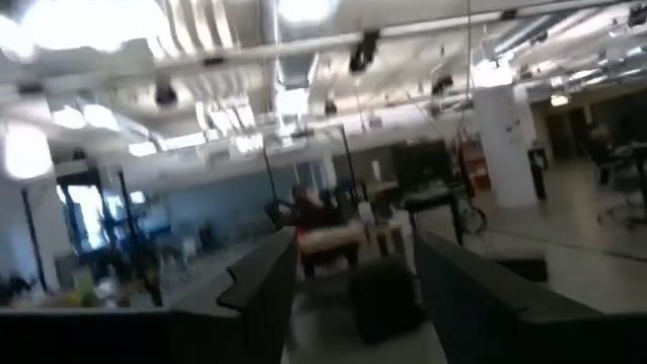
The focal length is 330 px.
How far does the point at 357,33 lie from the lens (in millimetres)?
3549

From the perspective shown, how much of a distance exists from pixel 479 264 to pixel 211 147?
4.776m

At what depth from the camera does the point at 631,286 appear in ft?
6.946

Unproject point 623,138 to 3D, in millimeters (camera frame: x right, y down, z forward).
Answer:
(3017, -439, 3249)

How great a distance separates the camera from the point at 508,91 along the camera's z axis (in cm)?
424.1

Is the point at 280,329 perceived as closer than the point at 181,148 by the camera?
Yes

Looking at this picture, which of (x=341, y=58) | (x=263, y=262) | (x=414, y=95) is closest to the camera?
(x=263, y=262)

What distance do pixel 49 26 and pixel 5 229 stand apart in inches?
103.28

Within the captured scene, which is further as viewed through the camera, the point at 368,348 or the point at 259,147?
the point at 259,147

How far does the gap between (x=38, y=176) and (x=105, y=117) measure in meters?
1.091

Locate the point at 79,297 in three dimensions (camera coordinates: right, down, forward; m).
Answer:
(-2.035, 0.965, 2.719)

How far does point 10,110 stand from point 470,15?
521.9 centimetres

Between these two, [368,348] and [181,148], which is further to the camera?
[181,148]

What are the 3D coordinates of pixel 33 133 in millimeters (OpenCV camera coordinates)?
(-3484, -585, 3939)

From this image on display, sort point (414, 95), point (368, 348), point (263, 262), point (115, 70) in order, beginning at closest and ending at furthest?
point (263, 262) → point (368, 348) → point (115, 70) → point (414, 95)

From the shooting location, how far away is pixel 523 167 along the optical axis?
425.4 centimetres

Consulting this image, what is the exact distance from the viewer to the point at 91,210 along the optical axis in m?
4.026

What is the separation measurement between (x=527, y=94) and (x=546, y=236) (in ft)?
8.149

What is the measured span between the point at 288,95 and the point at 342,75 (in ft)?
2.544

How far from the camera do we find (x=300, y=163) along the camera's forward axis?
181.29 inches

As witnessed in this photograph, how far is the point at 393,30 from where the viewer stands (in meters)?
3.662

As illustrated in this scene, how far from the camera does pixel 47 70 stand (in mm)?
3054

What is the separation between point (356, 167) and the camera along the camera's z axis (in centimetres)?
458.6
